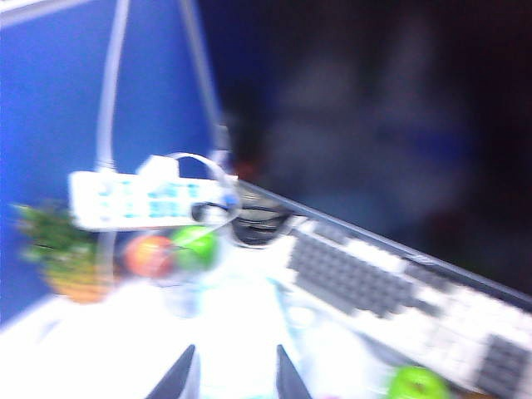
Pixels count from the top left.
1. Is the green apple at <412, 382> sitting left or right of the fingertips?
Right
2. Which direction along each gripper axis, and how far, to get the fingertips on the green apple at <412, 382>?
Right by 17.2 centimetres / down by 33.8 centimetres / forward by 21.0 centimetres
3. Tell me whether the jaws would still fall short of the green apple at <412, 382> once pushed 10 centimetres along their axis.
Yes
